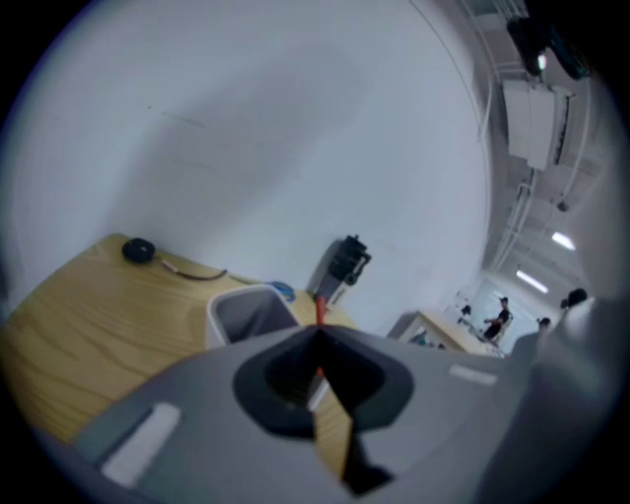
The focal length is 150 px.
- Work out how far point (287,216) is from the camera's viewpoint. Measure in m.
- The depth is 0.304 m.
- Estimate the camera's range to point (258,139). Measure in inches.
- That's 8.6 in.
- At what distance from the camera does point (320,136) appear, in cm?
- The camera is 26.0 cm from point (320,136).
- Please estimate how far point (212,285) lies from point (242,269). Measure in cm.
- 8.1 cm or so.
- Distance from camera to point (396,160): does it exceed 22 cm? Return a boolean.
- true
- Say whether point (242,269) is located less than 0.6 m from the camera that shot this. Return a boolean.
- true
